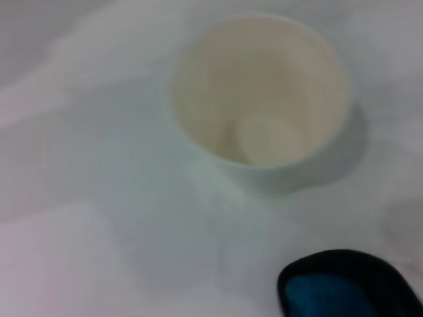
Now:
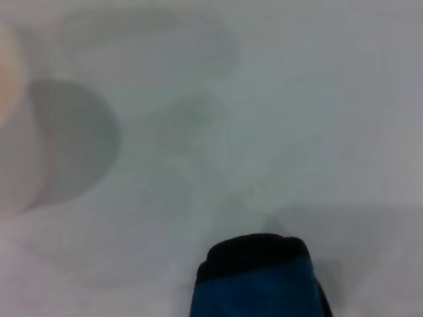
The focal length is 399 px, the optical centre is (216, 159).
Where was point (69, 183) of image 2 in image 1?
[317, 163]
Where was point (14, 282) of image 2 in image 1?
[279, 243]
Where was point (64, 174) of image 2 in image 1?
[312, 154]
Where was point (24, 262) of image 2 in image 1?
[286, 228]
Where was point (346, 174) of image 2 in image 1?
out of view
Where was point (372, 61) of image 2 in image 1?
out of view
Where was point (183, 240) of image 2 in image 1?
out of view
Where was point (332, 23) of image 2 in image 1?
out of view
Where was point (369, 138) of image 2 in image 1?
out of view
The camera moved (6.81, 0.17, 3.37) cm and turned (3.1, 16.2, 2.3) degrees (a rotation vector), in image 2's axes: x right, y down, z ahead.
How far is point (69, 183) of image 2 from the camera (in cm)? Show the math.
In image 1: (317, 163)
Lens distortion: small
With the camera's turn undone = (317, 163) rotated by (-3.1, -16.2, -2.3) degrees = (203, 183)
Disparity in x = 203 - 69 = 134 px
Pixels from centre = 203 - 216 = -13 px
Depth = (focal length * move right - pixels from centre * move ahead) / disparity = (399 * 6.81 - (-13) * 3.37) / 134 = (2717.19 - (-43.81)) / 134 = 2761 / 134 = 20.6 cm
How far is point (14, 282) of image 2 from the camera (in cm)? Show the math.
In image 1: (279, 243)
Lens distortion: small
With the camera's turn undone = (279, 243) rotated by (-3.1, -16.2, -2.3) degrees = (169, 265)
Disparity in x = 169 - 14 = 155 px
Pixels from centre = 169 - 216 = -47 px
Depth = (focal length * move right - pixels from centre * move ahead) / disparity = (399 * 6.81 - (-47) * 3.37) / 155 = (2717.19 - (-158.39)) / 155 = 2875.58 / 155 = 18.6 cm
